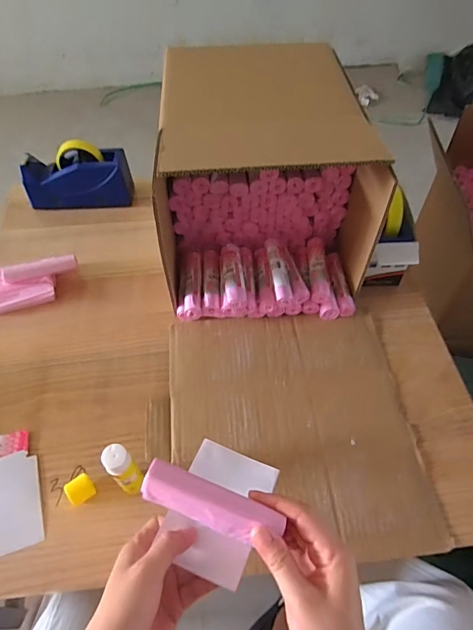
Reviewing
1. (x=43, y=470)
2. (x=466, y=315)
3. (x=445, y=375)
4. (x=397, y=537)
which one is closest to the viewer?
(x=397, y=537)

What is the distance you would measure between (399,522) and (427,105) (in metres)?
2.08

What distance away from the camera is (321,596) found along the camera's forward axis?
31.1 cm

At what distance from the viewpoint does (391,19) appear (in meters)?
2.11

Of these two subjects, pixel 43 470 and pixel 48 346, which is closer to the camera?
pixel 43 470

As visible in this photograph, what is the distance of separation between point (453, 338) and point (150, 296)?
0.68 metres

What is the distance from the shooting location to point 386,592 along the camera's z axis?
525 millimetres

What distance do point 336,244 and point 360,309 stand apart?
12.7cm

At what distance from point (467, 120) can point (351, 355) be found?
0.57 metres

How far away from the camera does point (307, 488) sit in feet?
1.77

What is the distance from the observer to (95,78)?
210.0cm

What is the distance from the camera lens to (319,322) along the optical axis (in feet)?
2.29

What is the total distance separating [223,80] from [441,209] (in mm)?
533

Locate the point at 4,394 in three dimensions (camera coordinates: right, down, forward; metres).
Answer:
(-0.348, 0.119, 0.637)

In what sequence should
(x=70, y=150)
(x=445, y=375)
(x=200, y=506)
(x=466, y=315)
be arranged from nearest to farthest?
1. (x=200, y=506)
2. (x=445, y=375)
3. (x=70, y=150)
4. (x=466, y=315)

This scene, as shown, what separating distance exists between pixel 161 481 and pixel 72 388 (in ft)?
1.12

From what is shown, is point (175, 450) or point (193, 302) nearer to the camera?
point (175, 450)

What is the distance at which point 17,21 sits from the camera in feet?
6.44

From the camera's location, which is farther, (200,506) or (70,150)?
(70,150)

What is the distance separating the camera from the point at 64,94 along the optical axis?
1.96 m

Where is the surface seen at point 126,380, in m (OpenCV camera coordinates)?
(-0.167, 0.100, 0.643)

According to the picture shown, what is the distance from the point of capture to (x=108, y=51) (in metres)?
2.05

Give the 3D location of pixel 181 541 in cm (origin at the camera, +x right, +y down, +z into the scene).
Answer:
(-4.6, 19.0, 35.6)
